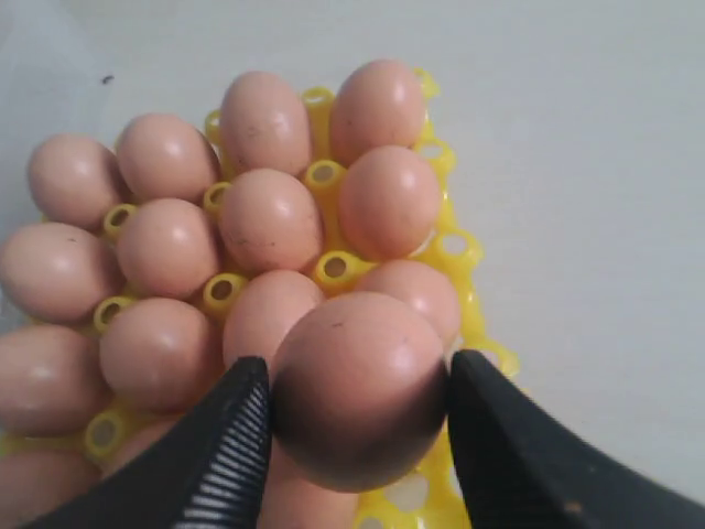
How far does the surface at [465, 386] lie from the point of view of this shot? approx. 10.5 centimetres
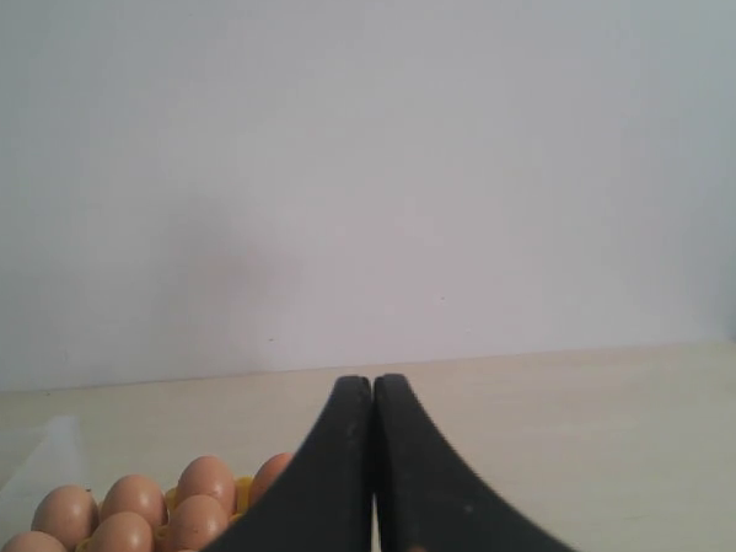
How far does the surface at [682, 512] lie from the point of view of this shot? approx. 46.6 centimetres
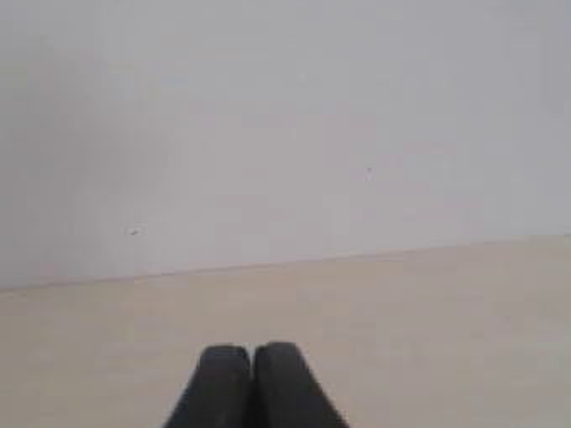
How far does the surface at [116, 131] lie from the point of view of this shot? approx. 68.5 centimetres
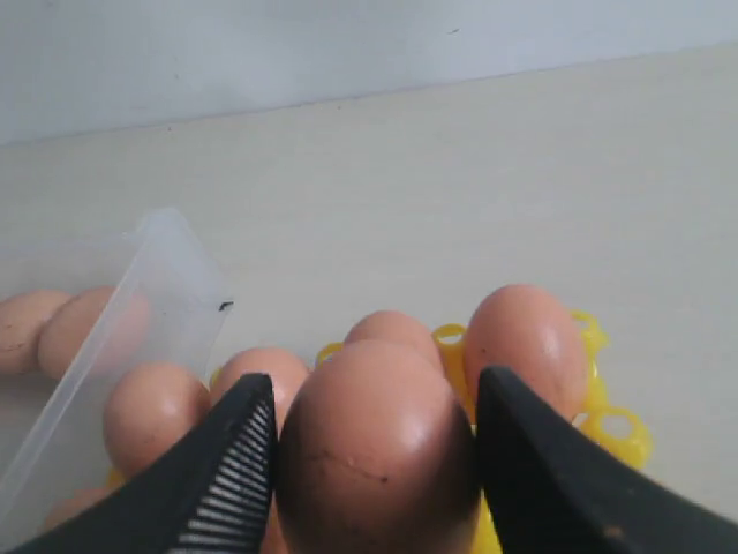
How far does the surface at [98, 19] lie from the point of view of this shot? approx. 47.2 centimetres
